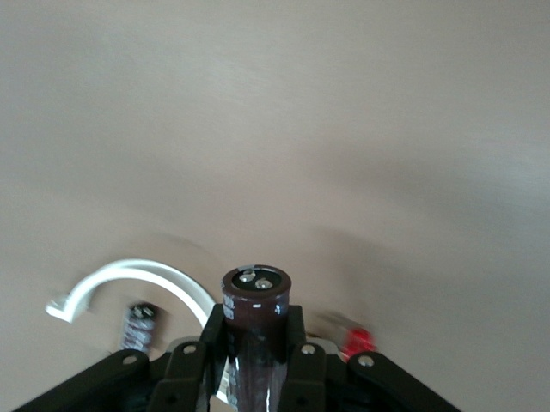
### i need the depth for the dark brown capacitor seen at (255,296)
130 millimeters

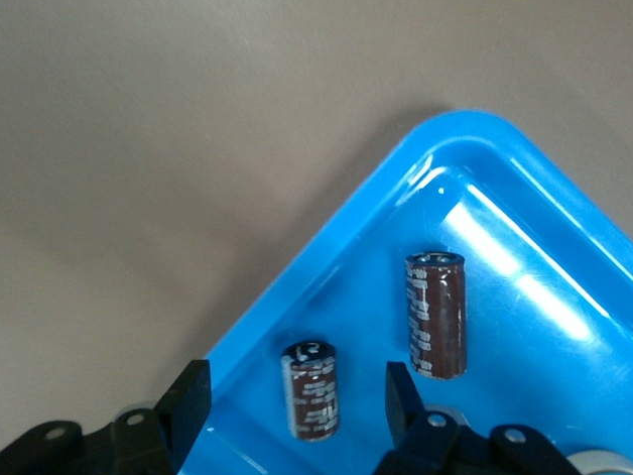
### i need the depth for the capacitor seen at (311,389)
199 millimeters

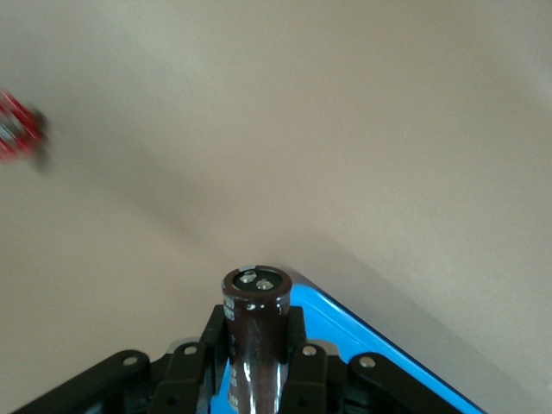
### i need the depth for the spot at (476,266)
320 millimeters

